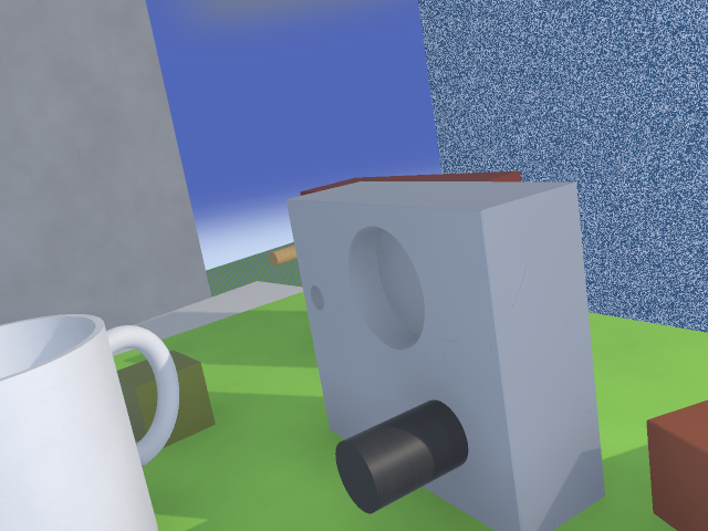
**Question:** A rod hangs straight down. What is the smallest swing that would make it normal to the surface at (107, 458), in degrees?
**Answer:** approximately 90 deg

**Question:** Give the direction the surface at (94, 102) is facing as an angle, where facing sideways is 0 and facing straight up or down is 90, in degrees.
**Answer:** approximately 0 deg

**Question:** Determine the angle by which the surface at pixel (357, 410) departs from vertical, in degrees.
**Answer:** approximately 0 deg

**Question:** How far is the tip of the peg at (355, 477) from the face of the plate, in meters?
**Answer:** approximately 0.04 meters

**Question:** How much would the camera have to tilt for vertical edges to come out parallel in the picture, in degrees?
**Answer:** approximately 13 deg

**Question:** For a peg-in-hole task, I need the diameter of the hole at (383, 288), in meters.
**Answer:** approximately 0.05 meters

